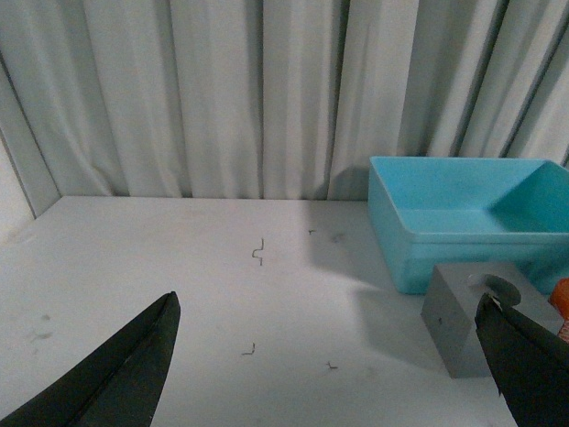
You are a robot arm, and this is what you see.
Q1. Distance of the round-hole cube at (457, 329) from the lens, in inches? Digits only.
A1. 13.9

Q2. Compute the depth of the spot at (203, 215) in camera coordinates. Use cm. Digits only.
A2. 64.3

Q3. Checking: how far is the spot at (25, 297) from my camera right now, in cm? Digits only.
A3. 47.0

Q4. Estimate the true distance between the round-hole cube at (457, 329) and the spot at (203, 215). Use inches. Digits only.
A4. 17.3

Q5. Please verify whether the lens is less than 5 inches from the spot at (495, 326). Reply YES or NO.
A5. YES.

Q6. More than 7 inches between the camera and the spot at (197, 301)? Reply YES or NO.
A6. YES.

